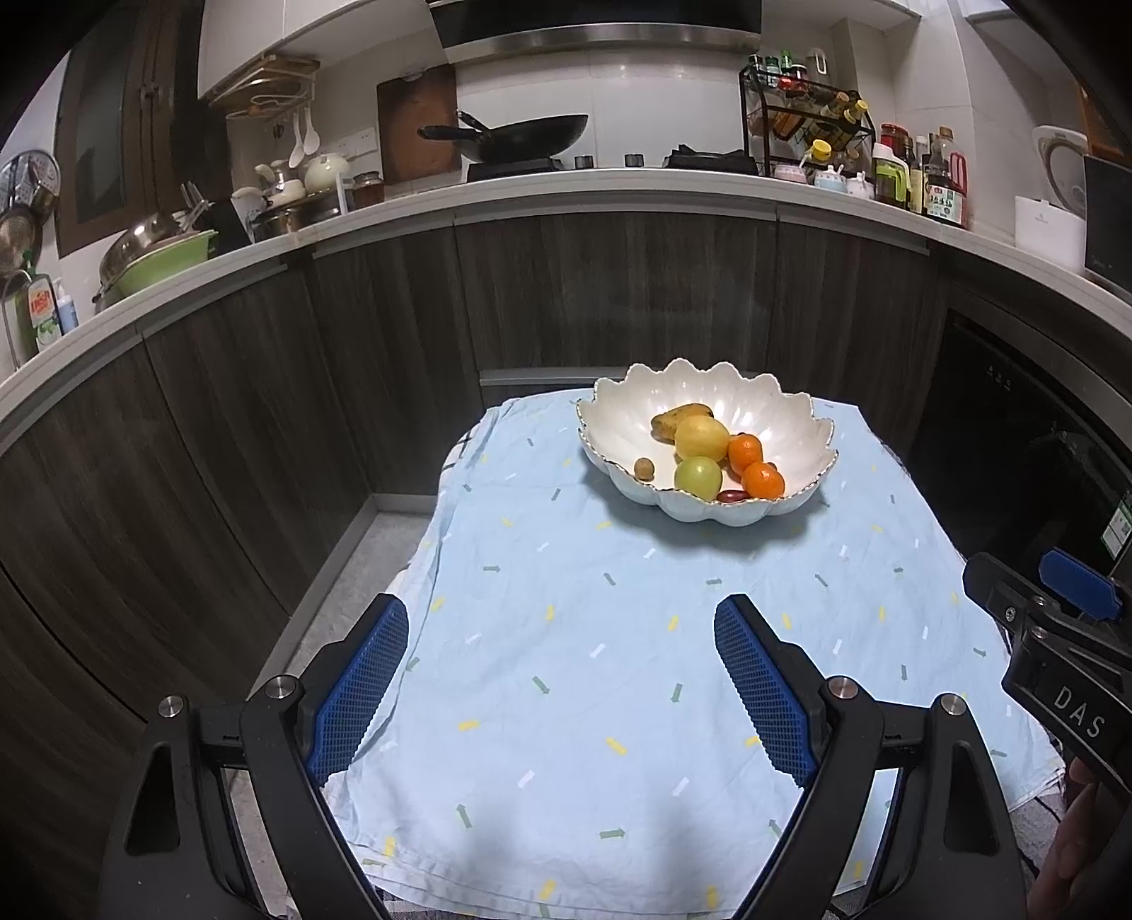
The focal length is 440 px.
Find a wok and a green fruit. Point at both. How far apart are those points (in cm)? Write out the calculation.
Wok: at (524, 139), depth ≈ 72.5 cm
Green fruit: at (697, 476), depth ≈ 39.0 cm
Difference across the image ≈ 76.5 cm
Depth difference = 72.5 - 39.0 = 33.5 cm
Straight-line distance = √(difference across the image² + depth difference²) = √(76.5² + 33.5²) = 83.5 cm
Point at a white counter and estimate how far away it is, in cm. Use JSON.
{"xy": [567, 188], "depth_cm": 60.5}
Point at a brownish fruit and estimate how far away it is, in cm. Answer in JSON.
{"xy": [676, 420], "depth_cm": 48.5}
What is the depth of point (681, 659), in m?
0.288
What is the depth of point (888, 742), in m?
0.054
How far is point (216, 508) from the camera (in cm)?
58.9
